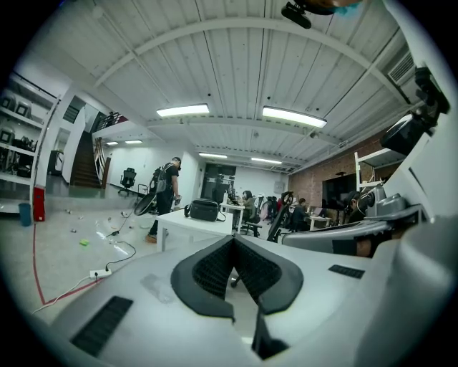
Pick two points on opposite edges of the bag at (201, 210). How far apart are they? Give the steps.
Actual span: about 30.8 cm
Edge pixels: (184, 210), (218, 210)
Span in pixels = 218 - 184 = 34 px
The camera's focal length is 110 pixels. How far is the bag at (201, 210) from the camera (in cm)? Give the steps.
Distance from the camera = focal length * actual span / span in pixels = 110 * 30.8 / 34 = 99.6 cm
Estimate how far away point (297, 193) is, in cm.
437.7
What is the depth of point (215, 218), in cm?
92.6
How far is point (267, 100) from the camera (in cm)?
172.7
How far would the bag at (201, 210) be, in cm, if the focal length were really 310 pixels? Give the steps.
Distance from the camera = focal length * actual span / span in pixels = 310 * 30.8 / 34 = 280.8 cm
